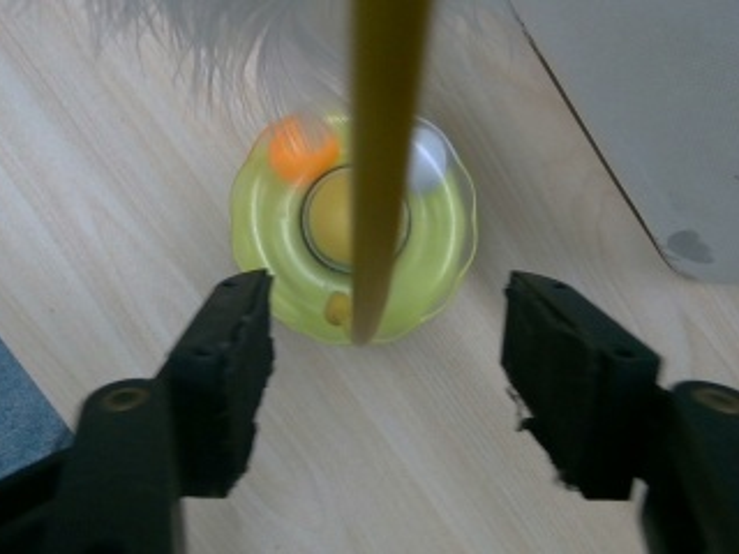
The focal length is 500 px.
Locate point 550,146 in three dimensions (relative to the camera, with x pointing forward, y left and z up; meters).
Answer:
(0.234, -0.083, 0.060)

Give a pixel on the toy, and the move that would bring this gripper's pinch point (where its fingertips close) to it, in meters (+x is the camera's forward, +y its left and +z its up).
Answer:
(433, 266), offset (0.062, -0.019, 0.010)

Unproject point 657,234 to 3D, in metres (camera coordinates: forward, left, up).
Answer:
(0.233, -0.130, 0.019)

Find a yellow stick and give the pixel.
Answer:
(384, 174)

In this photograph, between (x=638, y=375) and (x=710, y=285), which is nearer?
(x=638, y=375)

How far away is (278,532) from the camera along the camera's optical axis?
22.3 centimetres

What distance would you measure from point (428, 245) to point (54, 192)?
6.26 inches

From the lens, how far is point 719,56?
155mm

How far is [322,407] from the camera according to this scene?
8.82 inches

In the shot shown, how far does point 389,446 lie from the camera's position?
0.751ft

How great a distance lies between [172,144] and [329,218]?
0.306 ft

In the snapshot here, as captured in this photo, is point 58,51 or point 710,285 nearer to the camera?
point 58,51

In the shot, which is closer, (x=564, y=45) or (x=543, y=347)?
(x=543, y=347)

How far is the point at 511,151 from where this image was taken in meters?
0.232

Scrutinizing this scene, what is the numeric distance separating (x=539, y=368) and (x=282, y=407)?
0.155m

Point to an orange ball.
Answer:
[303,146]

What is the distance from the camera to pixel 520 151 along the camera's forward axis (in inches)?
9.16

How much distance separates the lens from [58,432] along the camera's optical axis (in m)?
0.224

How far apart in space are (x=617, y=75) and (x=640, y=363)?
0.162 meters

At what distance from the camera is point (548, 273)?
0.776ft
